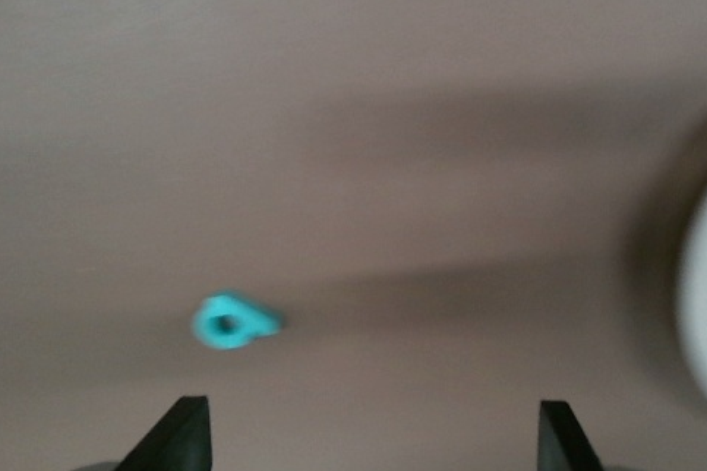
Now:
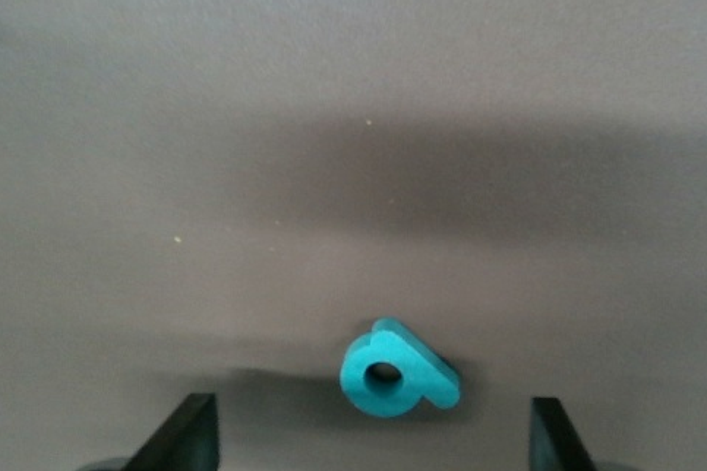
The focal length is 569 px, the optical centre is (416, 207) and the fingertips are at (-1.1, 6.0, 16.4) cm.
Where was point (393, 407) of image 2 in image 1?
[237, 340]
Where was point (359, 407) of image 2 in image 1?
[216, 345]
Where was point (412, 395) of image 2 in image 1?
[249, 331]
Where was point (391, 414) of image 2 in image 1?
[237, 345]
